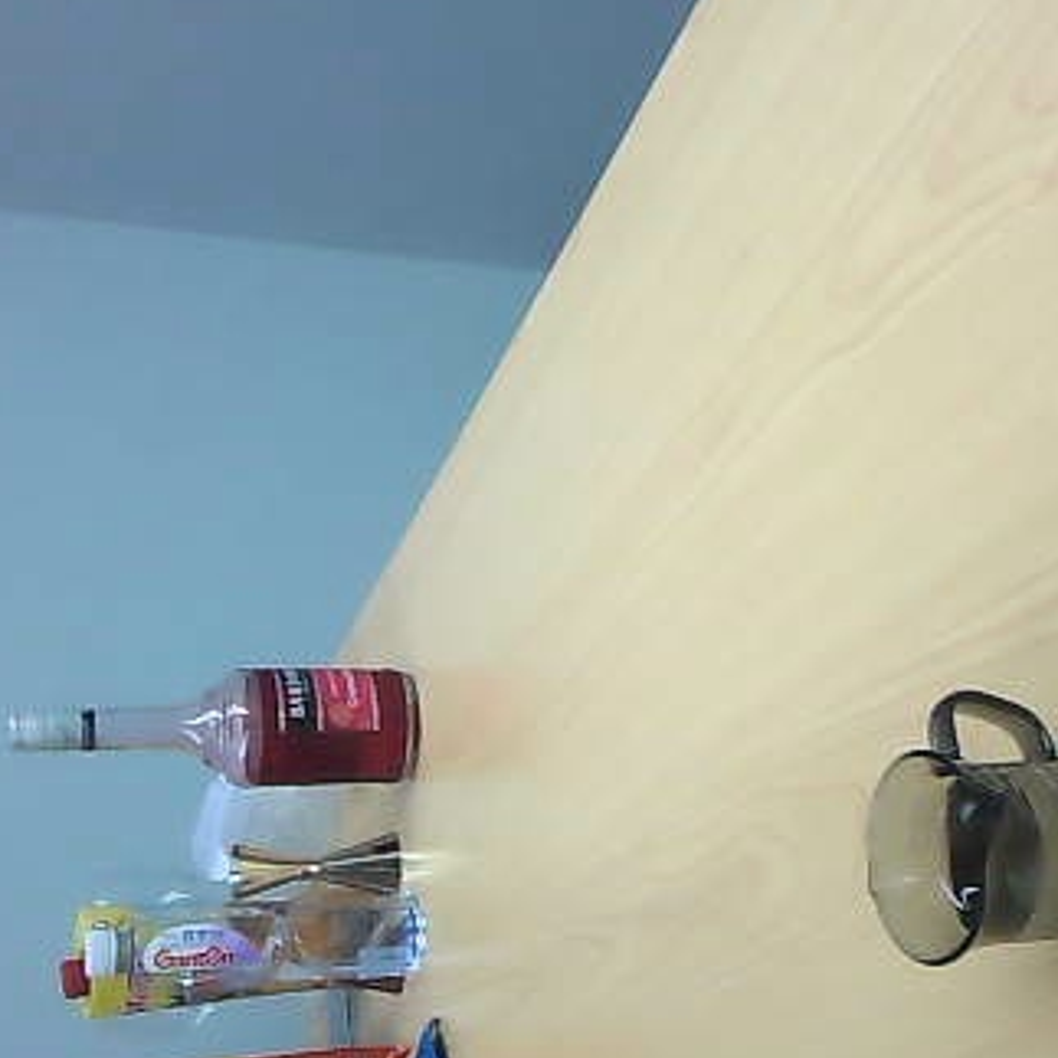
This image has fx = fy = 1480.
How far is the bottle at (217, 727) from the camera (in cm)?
105.7
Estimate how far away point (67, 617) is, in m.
2.357
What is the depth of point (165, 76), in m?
2.314
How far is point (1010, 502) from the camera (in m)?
0.473
